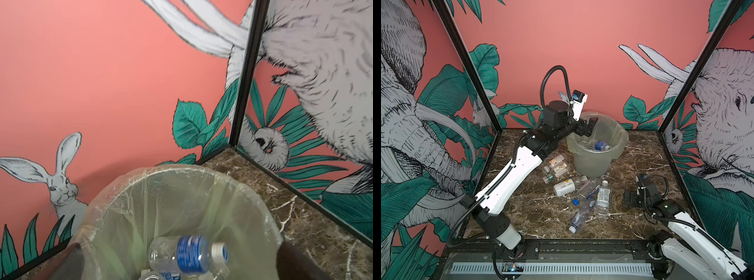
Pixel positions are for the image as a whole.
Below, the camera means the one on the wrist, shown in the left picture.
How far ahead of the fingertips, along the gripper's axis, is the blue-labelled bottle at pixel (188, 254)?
Approx. 18.0 centimetres
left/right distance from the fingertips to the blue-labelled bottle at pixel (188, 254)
2.3 centimetres to the right
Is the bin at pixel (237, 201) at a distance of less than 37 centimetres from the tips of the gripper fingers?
Yes
